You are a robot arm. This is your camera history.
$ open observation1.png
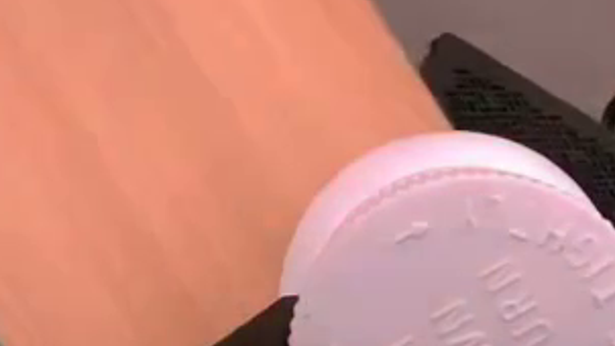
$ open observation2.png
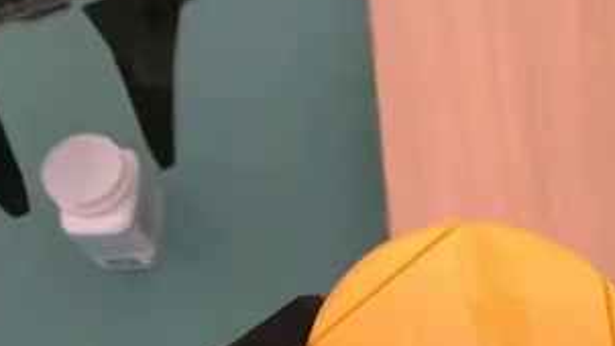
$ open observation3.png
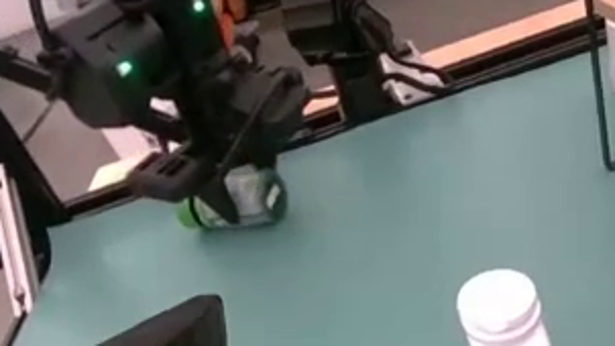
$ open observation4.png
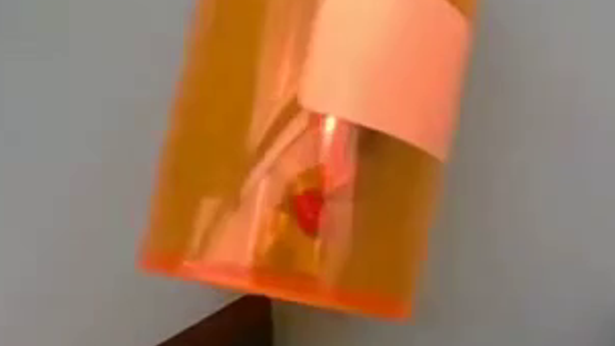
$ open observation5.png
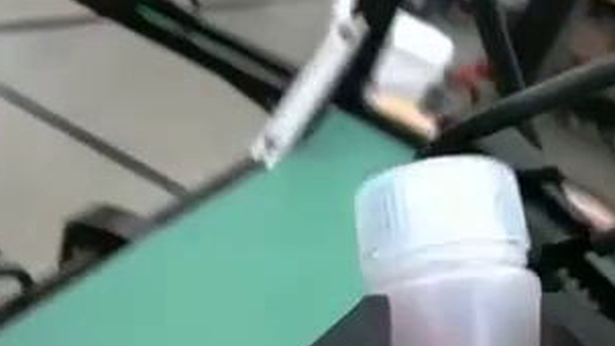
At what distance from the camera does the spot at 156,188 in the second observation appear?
39.2 centimeters
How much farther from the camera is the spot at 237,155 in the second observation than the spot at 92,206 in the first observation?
17.2 centimeters
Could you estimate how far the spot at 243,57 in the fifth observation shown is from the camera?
62.9 centimeters
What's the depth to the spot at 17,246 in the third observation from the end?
66.8 centimeters
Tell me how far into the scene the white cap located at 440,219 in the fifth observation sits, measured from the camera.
10.8 centimeters
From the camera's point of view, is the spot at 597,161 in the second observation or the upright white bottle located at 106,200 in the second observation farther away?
the upright white bottle located at 106,200 in the second observation
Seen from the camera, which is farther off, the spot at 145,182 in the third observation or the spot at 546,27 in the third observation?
the spot at 546,27 in the third observation
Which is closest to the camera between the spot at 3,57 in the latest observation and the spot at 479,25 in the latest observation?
the spot at 479,25 in the latest observation
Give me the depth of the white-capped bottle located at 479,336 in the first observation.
8.2 centimeters
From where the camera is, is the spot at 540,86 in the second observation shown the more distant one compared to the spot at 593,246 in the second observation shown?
yep
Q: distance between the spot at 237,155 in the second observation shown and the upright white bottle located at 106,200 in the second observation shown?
11.5 centimeters
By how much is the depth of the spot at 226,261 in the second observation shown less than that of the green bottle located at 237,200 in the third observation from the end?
18.1 centimeters
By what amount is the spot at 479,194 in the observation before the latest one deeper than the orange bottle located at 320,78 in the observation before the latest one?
3.3 centimeters
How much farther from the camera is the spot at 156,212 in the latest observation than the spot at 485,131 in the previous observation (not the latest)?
27.6 centimeters
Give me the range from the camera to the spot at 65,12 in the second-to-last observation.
13.2 centimeters
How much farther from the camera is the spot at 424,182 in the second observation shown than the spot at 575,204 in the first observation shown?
17.5 centimeters
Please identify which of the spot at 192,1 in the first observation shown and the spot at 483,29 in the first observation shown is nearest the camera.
the spot at 192,1 in the first observation shown
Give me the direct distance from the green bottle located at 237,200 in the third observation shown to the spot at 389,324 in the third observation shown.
20.1 centimeters
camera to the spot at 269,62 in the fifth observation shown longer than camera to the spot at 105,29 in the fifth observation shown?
nope
